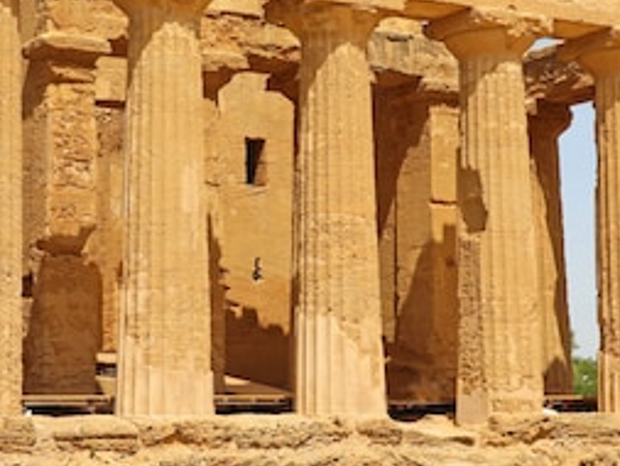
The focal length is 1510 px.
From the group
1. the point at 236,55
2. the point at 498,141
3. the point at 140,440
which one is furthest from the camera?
the point at 236,55

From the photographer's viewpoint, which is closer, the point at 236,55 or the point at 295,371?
the point at 295,371

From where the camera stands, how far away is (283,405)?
23.4m

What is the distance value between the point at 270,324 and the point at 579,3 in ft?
29.8

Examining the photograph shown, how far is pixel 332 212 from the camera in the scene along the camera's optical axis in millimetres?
19200

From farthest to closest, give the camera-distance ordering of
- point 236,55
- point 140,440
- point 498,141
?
point 236,55 > point 498,141 > point 140,440

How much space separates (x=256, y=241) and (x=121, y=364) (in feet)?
34.3

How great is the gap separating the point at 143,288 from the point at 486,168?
5.60 meters

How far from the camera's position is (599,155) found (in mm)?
22527

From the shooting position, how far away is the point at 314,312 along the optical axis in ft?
62.3

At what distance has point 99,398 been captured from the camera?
20730 millimetres

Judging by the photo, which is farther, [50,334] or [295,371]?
[50,334]

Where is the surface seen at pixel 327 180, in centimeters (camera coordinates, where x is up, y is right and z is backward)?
(67, 22, -1924)

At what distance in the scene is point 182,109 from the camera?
18.2 meters

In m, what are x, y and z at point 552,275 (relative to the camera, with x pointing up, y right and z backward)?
(-0.79, 4.49, -28.44)

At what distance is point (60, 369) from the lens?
896 inches

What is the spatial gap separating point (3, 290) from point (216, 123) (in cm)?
1005

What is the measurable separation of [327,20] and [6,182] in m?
4.95

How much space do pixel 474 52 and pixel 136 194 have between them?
5751 mm

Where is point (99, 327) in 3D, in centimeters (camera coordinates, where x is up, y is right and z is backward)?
(-150, -334, -2382)

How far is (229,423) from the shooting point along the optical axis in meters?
17.5

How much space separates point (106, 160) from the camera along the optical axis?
2520 centimetres

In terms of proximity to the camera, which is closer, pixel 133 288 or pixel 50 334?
pixel 133 288
